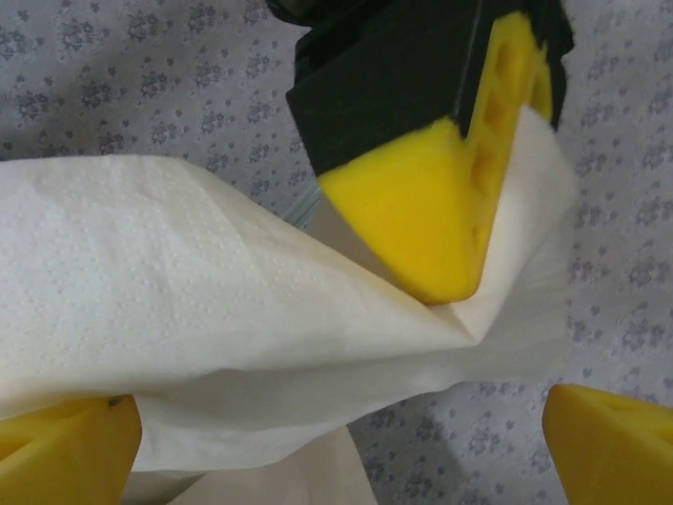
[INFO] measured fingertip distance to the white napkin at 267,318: 0.031 m
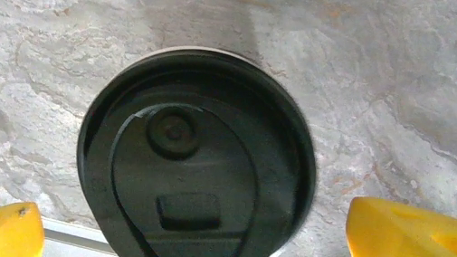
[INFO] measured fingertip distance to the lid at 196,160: 0.023 m
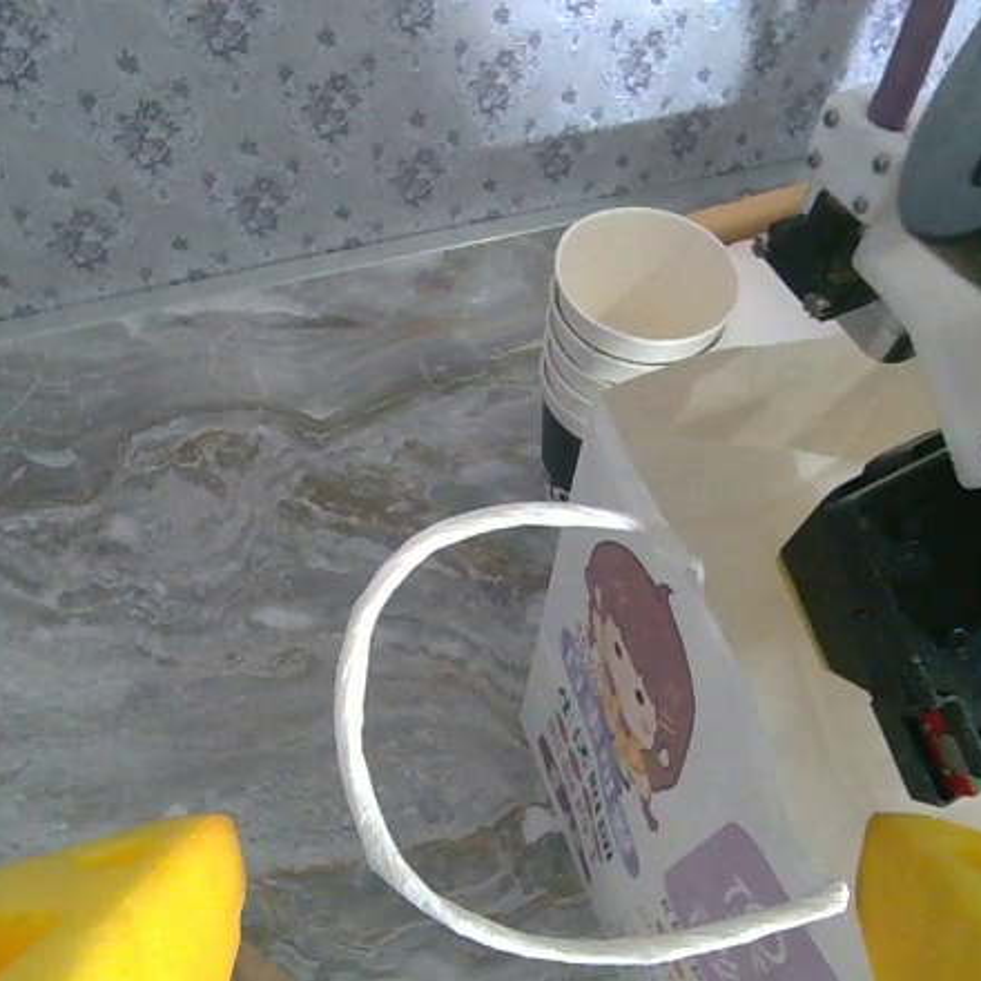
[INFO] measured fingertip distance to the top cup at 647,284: 0.378 m
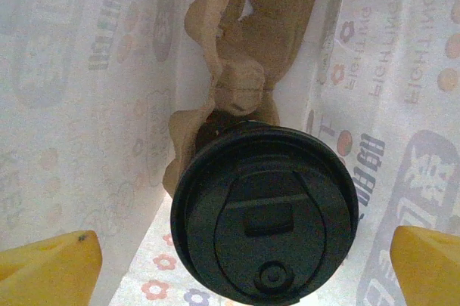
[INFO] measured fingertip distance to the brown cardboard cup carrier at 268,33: 0.162 m
